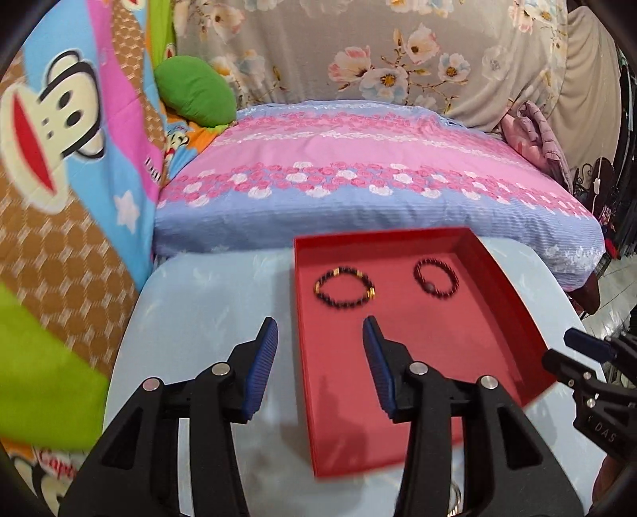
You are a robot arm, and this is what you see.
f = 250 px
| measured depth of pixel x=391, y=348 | 3 inches |
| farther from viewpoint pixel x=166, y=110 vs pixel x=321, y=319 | pixel x=166, y=110 |
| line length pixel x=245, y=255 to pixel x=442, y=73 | 45 inches |
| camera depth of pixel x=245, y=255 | 13 inches |
